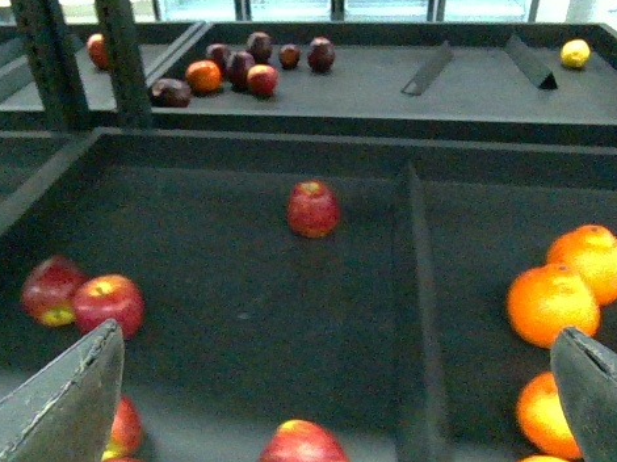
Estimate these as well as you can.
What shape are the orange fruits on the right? They are round, roughly like balls.
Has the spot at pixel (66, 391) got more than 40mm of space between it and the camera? Yes
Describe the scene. Dark, divided bins hold scattered round produce, with red apple-like fruits in the middle section and orange fruits on the right. More red, dark purple and orange items sit in a bin farther back, along with a yellow one at the far right. Two gripper fingers show at the left and right edges.
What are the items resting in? They are resting in dark, divided bins that look like a produce display.
